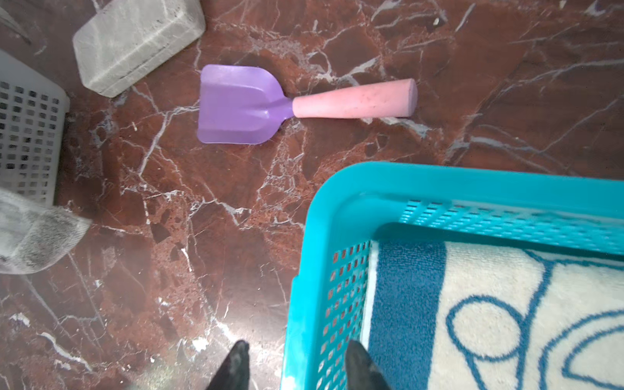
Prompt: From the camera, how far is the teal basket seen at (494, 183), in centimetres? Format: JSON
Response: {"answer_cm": 11.8}

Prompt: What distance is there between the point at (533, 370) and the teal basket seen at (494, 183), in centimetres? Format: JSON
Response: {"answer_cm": 15.0}

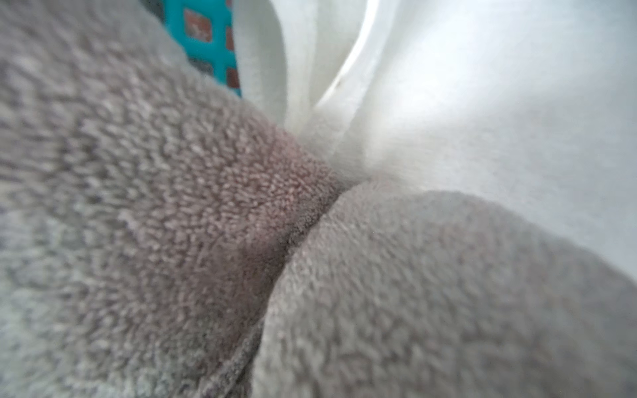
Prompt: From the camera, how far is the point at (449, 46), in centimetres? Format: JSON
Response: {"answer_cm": 6.7}

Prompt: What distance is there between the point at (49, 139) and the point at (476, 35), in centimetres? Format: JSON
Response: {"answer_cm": 11.5}

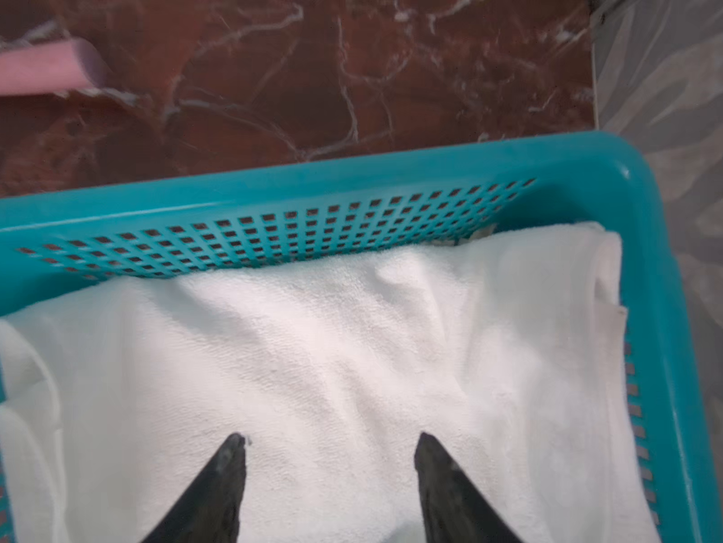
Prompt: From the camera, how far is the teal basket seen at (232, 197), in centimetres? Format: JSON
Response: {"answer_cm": 12.3}

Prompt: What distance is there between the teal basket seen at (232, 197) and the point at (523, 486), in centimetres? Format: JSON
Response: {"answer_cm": 21.8}

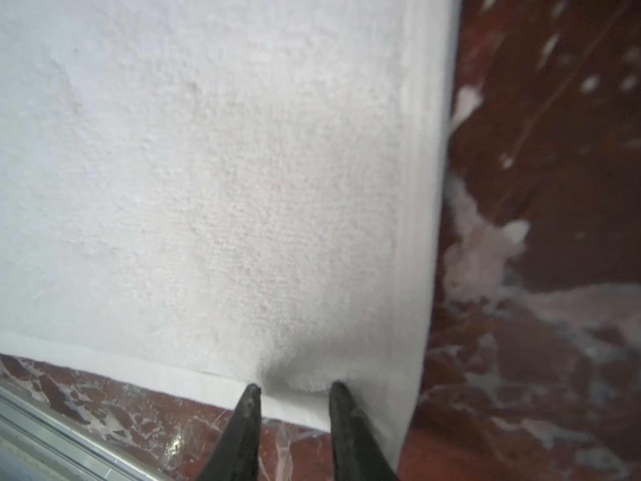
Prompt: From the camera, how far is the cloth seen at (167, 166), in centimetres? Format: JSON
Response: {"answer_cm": 7.6}

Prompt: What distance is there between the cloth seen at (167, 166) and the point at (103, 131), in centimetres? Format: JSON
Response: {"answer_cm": 2.3}

